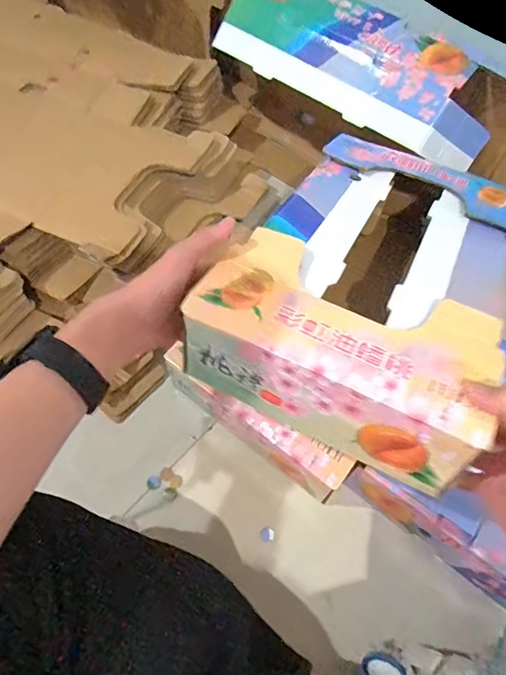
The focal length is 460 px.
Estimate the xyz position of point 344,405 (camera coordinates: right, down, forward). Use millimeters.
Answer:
(72, 53, 361)

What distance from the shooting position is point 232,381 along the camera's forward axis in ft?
1.33

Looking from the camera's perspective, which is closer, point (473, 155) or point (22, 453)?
point (22, 453)

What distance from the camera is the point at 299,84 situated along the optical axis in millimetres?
710

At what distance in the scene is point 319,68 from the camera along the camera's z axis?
0.69 metres

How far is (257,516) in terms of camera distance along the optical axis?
1.812 ft

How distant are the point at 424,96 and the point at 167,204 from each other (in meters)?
0.40

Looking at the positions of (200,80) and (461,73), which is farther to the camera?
(200,80)

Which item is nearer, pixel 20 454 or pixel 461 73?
pixel 20 454

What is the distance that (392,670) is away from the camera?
17.38 inches

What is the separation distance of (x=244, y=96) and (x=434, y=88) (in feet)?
1.56

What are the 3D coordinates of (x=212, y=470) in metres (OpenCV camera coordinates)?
(-0.050, 0.165, 0.580)

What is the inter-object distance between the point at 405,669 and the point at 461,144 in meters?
0.67

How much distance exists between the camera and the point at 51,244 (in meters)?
0.64

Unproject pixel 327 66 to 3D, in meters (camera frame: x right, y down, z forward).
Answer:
(0.114, -0.413, 0.684)

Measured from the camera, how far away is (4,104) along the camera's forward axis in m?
0.76

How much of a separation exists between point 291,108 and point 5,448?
0.87 meters

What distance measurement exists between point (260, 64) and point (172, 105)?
16.5 centimetres

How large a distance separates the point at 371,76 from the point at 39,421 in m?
0.65

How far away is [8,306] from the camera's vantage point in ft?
1.93

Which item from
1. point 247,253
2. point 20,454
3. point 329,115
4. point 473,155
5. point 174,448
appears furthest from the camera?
point 329,115

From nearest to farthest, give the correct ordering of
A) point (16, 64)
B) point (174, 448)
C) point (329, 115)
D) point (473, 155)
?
point (174, 448) → point (473, 155) → point (16, 64) → point (329, 115)

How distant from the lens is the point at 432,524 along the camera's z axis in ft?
1.61
